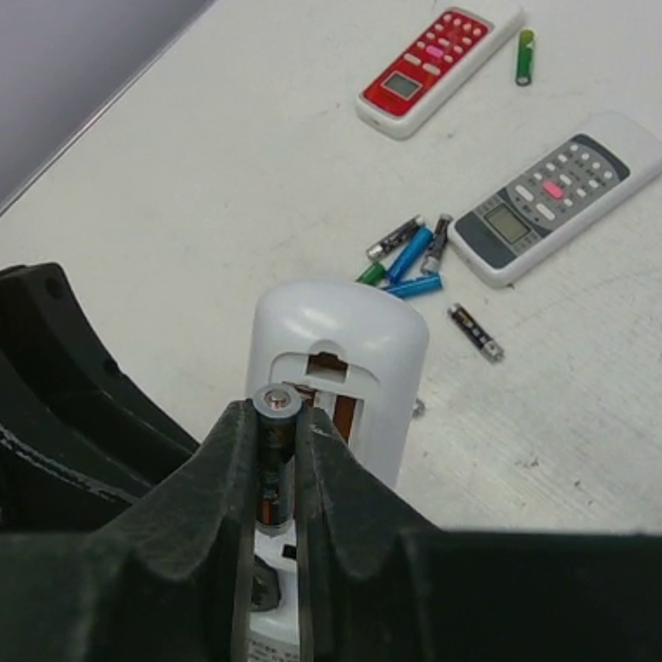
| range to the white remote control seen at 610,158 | 41.1 centimeters |
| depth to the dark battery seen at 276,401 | 13.9 centimeters |
